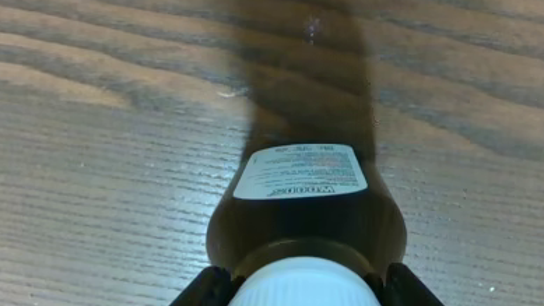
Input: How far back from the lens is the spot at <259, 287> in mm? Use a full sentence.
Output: From where the picture was taken, the spot at <259, 287> is about 73 millimetres away.
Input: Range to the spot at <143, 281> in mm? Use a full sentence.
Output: The spot at <143, 281> has a depth from the camera of 190 millimetres.
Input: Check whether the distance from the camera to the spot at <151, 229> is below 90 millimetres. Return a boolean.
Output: false
